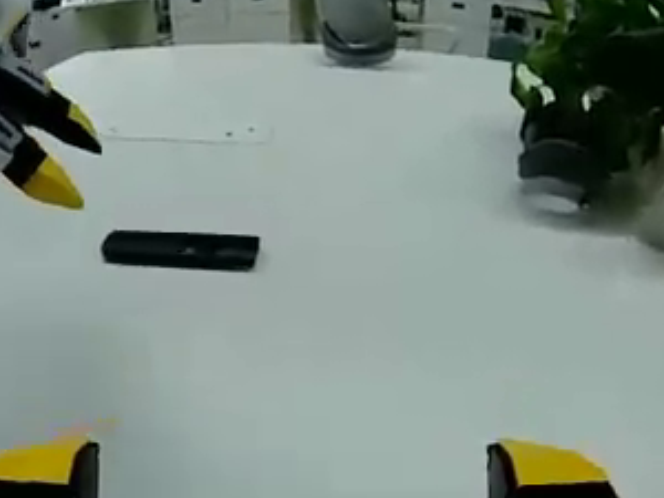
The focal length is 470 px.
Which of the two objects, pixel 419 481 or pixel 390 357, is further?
pixel 390 357

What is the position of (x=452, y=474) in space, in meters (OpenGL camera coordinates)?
(0.076, -0.137, -0.256)

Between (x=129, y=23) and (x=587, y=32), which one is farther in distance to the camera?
(x=129, y=23)

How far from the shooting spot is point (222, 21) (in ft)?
7.071

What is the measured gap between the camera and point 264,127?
2.123ft

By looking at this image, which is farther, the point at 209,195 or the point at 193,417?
the point at 209,195

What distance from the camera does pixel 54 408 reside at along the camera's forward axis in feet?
0.891

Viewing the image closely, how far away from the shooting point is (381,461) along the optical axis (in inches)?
10.38

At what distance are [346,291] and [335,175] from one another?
0.192 metres

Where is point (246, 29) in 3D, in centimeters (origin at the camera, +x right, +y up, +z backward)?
(-41.8, 111.6, -216.7)

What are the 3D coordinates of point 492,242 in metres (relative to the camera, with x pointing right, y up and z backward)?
(0.159, 0.006, -0.446)

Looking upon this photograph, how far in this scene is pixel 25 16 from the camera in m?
0.216

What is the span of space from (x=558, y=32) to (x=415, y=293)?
15.88 inches

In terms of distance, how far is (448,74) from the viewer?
900mm

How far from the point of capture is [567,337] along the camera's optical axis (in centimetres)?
34.7

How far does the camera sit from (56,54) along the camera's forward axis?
2505mm

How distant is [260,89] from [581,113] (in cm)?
52.7

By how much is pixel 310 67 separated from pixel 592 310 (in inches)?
28.69

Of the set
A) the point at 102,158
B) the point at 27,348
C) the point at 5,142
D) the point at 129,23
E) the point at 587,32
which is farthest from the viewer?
the point at 129,23

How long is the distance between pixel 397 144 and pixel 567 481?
55.6 centimetres

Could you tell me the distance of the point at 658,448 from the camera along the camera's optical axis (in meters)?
0.258

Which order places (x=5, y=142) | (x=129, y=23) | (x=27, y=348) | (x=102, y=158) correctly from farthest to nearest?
1. (x=129, y=23)
2. (x=102, y=158)
3. (x=27, y=348)
4. (x=5, y=142)

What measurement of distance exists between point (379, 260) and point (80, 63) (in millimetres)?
1033
